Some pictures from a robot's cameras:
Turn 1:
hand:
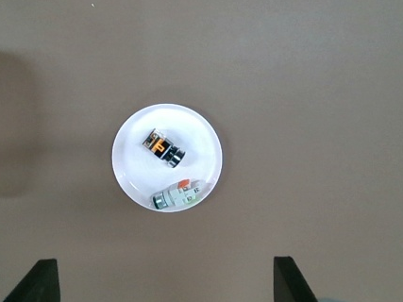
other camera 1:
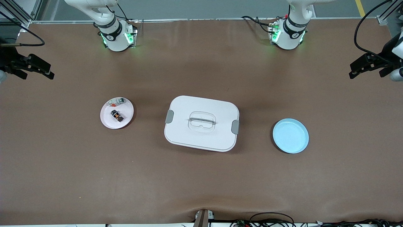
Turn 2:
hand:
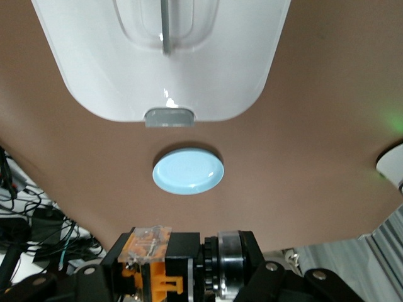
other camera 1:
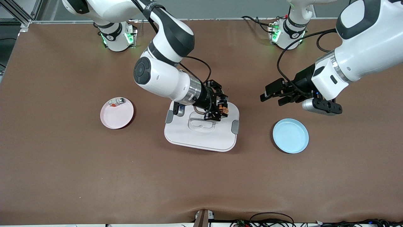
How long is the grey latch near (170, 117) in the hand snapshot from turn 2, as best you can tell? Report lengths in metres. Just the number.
0.064
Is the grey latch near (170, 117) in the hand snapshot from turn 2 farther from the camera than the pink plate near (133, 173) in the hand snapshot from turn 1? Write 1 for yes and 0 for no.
0
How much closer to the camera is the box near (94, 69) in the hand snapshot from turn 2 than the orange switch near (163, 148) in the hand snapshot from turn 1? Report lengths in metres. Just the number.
0.330
